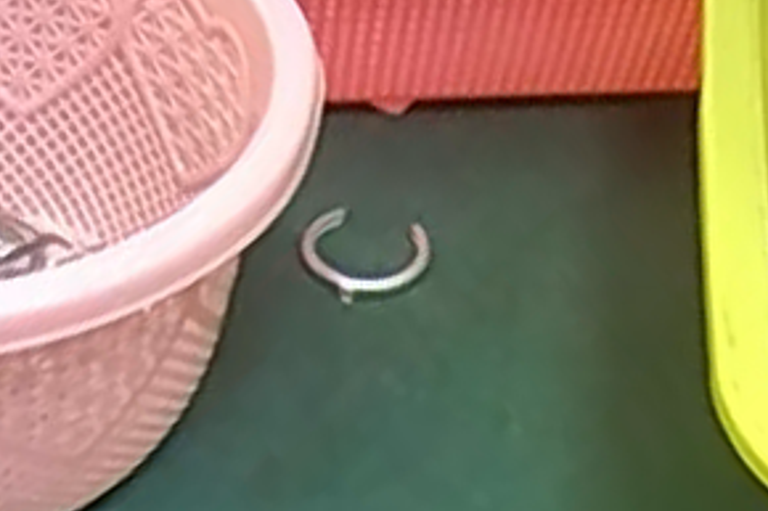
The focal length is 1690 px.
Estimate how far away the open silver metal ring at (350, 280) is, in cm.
41.3
